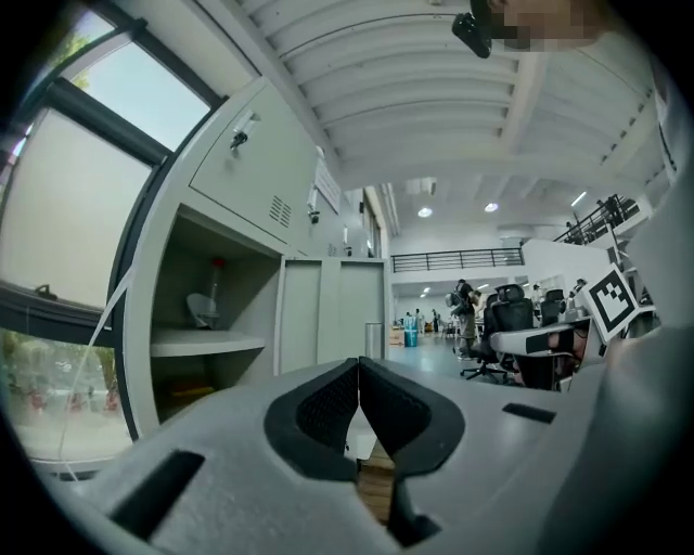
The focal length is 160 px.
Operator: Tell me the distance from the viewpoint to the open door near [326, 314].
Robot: Approx. 35.2 cm.
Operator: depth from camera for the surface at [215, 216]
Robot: Approx. 21.5 cm.
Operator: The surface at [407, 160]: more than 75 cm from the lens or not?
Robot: Yep.
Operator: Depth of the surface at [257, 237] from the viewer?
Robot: Approx. 30.2 cm.
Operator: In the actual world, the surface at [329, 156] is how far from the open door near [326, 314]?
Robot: Approx. 169.9 cm.
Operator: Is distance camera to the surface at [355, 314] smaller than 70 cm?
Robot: Yep.
